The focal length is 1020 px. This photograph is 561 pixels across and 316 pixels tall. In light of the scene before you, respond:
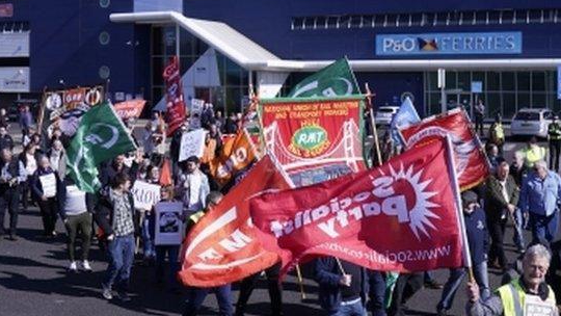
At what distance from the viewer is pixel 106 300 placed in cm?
1316

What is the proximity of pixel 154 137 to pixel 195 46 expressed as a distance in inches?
1343

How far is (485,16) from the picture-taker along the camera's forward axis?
2158 inches

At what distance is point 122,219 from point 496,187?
5.44m

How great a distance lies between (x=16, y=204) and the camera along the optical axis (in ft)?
60.4

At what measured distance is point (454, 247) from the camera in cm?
826

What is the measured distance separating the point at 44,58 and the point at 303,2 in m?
17.0

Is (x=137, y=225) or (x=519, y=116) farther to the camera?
(x=519, y=116)

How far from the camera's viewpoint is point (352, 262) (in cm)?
862

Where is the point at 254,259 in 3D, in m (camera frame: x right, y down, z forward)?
(-0.25, 0.98, 9.87)

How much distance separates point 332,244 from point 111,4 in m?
54.5

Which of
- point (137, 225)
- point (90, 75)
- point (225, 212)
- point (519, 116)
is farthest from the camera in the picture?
point (90, 75)

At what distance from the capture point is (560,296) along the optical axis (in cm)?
871

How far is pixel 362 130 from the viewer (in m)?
13.3

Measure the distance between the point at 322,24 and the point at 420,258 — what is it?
51665 millimetres

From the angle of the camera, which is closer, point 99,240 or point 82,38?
point 99,240

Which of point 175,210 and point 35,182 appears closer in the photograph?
point 175,210

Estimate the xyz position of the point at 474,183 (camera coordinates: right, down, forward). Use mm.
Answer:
(2569, 338, 13397)

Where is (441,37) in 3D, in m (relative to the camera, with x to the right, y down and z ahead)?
(8.88, -6.64, 55.81)

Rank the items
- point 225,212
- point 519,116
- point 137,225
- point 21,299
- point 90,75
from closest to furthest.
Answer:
1. point 225,212
2. point 21,299
3. point 137,225
4. point 519,116
5. point 90,75

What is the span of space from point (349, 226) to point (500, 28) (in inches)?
1868

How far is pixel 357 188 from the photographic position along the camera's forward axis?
343 inches

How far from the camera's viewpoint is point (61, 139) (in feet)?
68.2
